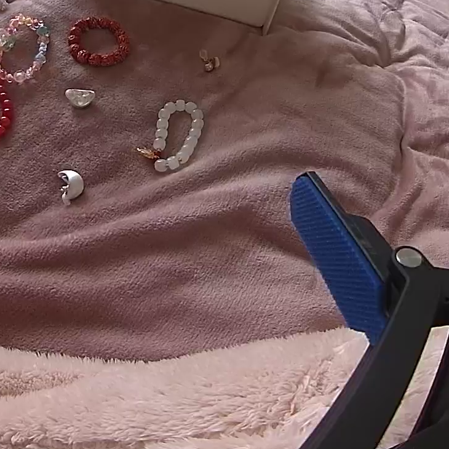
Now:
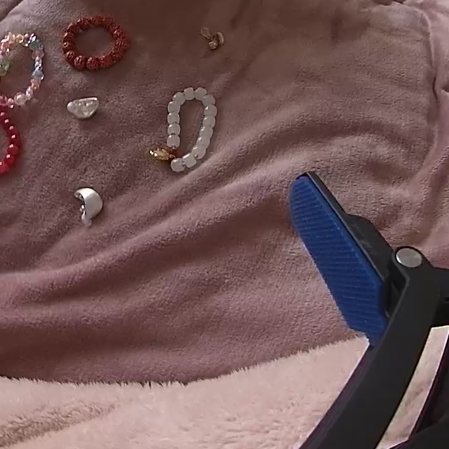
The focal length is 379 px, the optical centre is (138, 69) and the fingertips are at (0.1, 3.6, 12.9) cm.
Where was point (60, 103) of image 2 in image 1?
[57, 89]
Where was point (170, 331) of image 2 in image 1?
[137, 315]
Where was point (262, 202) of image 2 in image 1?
[238, 209]
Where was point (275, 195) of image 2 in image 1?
[250, 205]
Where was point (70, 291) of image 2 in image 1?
[42, 263]
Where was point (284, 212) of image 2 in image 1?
[257, 221]
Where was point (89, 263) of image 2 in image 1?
[66, 239]
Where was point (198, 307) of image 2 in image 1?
[166, 296]
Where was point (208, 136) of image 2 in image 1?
[192, 145]
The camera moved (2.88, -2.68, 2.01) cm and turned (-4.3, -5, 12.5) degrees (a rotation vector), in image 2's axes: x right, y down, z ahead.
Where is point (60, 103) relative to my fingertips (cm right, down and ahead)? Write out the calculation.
Match in image 1: (57, 89)
Lens distortion: small
Corrected for the turn = (57, 89) rotated by (4.3, 5, -12.5) degrees = (94, 74)
Parallax in x = 94 − 60 = 34 px
Pixels from centre = 94 − 138 = -44 px
Depth = (focal length × move right − pixels from centre × move ahead) ÷ parallax = (379 × 2.88 − (-44) × 2.01) ÷ 34 = (1091.52 − (-88.44)) ÷ 34 = 1179.96 ÷ 34 = 34.7 cm
Right of the camera ≈ -7.3 cm
Down from the camera ≈ 3.2 cm
From the fingertips = (right, down, depth) − fingertips = (-7.3, 3.2, 34.7) − (0.1, 3.6, 12.9) = (-7.4, -0.4, 21.8) cm
Between the fingers? no
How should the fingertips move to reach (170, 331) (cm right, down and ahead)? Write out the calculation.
Match in image 1: (137, 315)
Lens distortion: too large to triangulate
Estimated depth ≈ 19.0 cm
Right of the camera ≈ 1.9 cm
Down from the camera ≈ 16.0 cm
From the fingertips = (right, down, depth) − fingertips = (1.9, 16.0, 19.0) − (0.1, 3.6, 12.9) = (1.8, 12.4, 6.1) cm
Between the fingers? no
